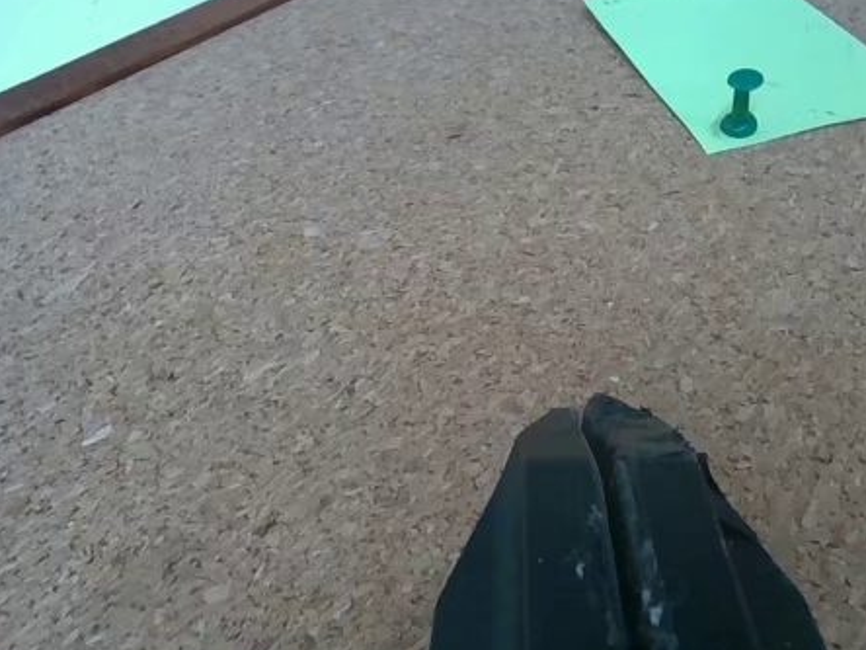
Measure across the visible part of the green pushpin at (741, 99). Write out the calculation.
Real size ~ 1.3 cm
Edge pixels: (736, 137), (745, 70)
Apparent size = sqrt((745 - 736)**2 + (137 - 70)**2) = 68 px
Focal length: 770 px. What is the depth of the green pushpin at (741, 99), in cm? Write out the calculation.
Depth = focal length * real size / apparent size = 770 * 1.3 / 68 = 14.7 cm
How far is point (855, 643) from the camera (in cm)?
8.8
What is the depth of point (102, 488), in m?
0.112
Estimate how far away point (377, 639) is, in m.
0.094
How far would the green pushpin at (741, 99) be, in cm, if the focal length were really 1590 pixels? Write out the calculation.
Depth = focal length * real size / apparent size = 1590 * 1.3 / 68 = 30.4 cm
